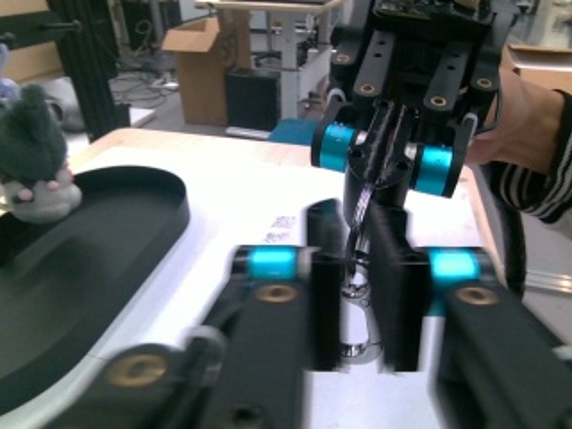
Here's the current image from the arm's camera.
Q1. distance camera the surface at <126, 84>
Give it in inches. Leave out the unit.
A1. 117.5

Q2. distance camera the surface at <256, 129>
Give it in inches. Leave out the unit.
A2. 85.3

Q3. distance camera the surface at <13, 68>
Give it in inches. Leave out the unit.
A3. 106.6

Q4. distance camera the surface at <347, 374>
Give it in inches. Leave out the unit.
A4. 10.6

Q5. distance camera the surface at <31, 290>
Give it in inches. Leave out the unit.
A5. 13.5

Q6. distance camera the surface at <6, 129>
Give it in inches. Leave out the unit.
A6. 12.5

